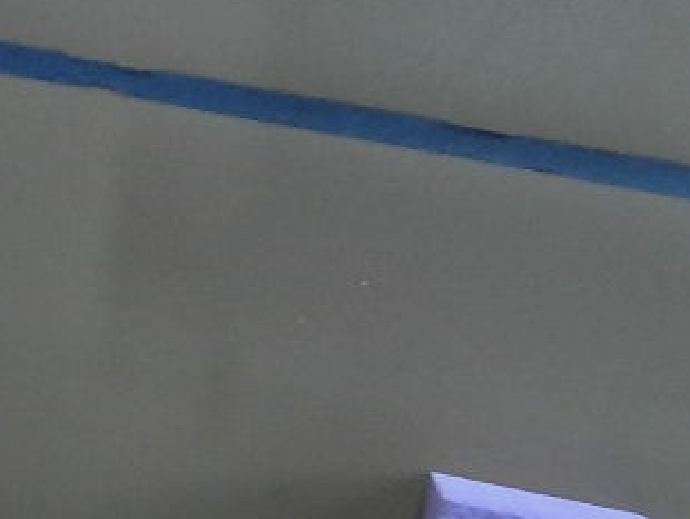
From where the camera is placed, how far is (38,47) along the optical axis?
12.21 inches

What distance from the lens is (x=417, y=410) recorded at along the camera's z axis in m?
0.294

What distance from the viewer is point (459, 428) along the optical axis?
29.3 cm

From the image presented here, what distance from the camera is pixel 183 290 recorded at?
0.301 meters

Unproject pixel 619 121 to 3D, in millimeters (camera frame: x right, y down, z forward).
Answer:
(79, -40, 300)

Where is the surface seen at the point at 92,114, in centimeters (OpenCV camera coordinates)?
(-7.5, -4.3, 30.7)

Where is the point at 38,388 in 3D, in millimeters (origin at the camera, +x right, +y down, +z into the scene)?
(-90, 38, 300)

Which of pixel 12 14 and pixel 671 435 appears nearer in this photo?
pixel 671 435

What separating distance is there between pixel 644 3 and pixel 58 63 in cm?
17.3

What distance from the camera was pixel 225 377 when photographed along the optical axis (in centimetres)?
29.8

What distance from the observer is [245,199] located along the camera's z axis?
30.2 cm

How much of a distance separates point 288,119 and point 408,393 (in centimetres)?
8.7

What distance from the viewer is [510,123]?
301 millimetres

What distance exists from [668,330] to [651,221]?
0.032 metres

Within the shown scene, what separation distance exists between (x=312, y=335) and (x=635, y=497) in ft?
0.335

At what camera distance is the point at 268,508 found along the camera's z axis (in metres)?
0.293

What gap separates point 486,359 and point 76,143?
136mm

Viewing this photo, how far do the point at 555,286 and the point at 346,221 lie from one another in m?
0.063

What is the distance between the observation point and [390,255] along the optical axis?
0.299 m
